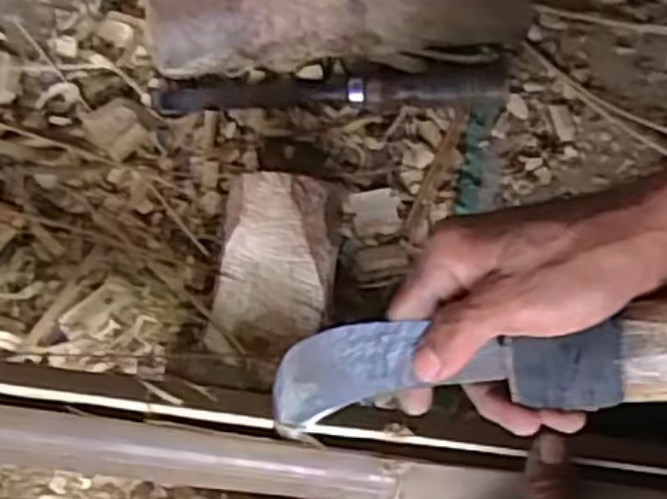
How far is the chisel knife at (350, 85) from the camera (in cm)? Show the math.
Opposite edges: (152, 102), (508, 80)
Physical size across the line of sight ≈ 24.5 cm
Size in pixels = √((508 - 152)² + (102 - 80)²) = 357 px
Focal length ≈ 870 px
Depth = focal length · physical size / size in pixels = 870 · 24.5 / 357 = 59.7 cm
